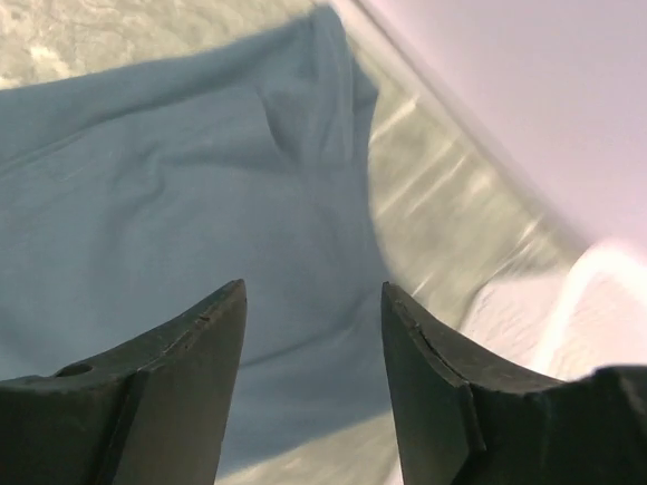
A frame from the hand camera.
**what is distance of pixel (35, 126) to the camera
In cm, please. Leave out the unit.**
22

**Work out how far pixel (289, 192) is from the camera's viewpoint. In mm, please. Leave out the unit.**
285

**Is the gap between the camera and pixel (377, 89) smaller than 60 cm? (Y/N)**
Y

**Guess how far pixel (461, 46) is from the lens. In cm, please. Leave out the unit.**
29

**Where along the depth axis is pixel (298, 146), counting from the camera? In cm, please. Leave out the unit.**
28

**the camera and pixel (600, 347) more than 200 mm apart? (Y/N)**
Y

